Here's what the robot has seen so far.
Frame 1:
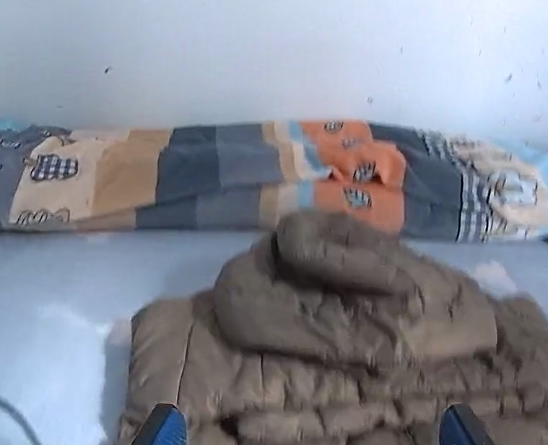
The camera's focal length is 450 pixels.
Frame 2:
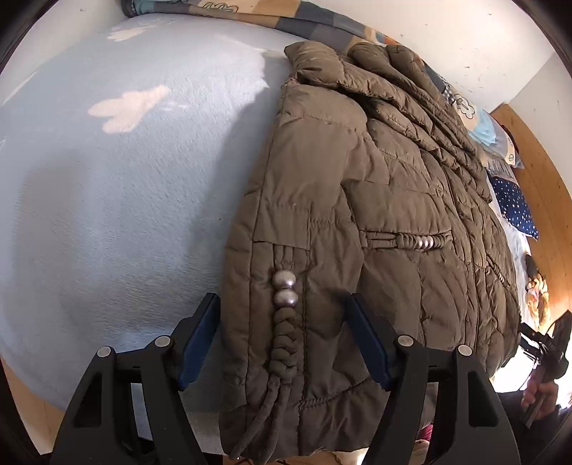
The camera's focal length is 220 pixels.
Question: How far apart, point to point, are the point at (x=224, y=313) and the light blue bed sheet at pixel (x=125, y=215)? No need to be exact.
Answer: Somewhere around 0.10 m.

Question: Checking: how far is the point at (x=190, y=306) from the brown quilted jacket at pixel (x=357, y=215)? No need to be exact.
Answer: Approximately 0.12 m.

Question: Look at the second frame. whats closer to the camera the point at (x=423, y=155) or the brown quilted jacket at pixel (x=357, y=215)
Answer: The closer one is the brown quilted jacket at pixel (x=357, y=215).

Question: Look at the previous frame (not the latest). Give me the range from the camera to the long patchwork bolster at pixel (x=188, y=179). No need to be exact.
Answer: About 0.79 m.

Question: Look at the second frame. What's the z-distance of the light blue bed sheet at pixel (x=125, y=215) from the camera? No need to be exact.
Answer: It's 0.12 m away.

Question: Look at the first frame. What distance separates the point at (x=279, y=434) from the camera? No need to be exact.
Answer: About 0.34 m.

